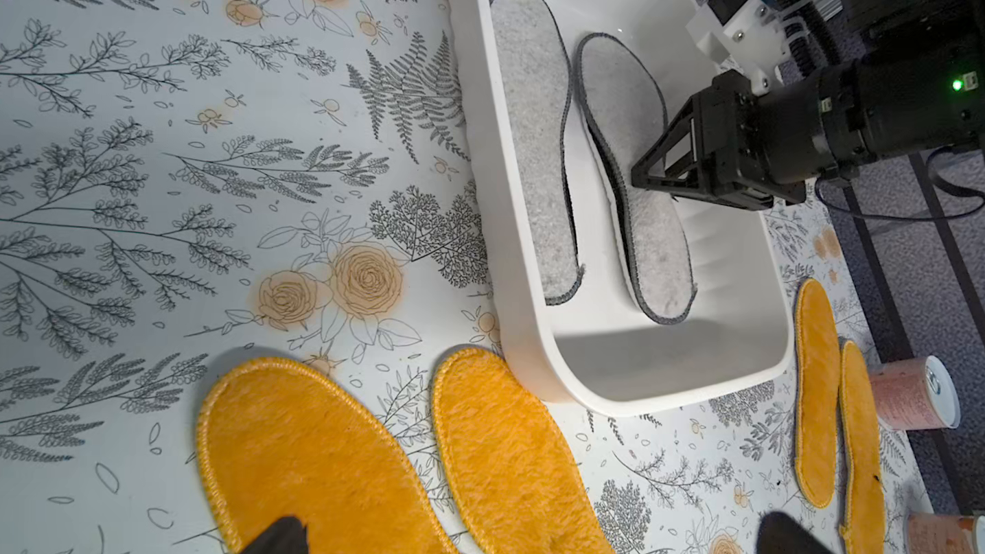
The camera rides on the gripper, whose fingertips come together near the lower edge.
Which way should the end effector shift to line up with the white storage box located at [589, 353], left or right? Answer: Right
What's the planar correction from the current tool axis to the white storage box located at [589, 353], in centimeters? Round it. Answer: 5 cm to the right / 11 cm down
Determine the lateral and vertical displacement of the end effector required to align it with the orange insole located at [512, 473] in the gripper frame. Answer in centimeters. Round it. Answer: 1 cm to the left / 14 cm down
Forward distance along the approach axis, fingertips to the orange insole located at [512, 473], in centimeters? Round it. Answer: 13 cm
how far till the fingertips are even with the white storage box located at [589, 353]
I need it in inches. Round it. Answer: 8 in
